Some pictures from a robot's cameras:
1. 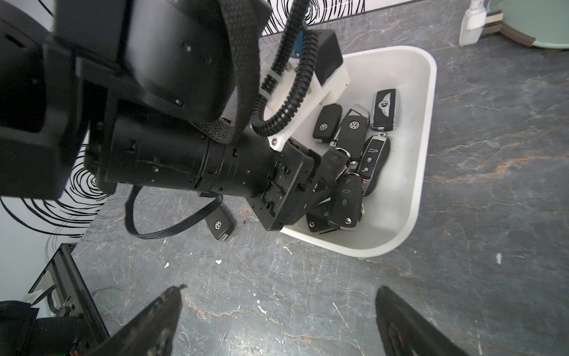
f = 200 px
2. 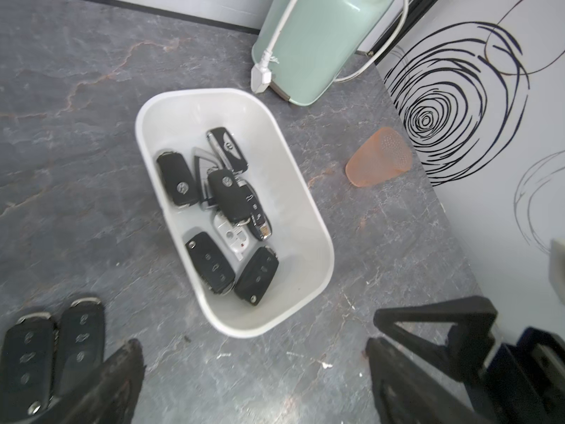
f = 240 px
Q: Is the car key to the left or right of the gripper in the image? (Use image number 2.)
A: Left
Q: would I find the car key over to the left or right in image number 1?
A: Right
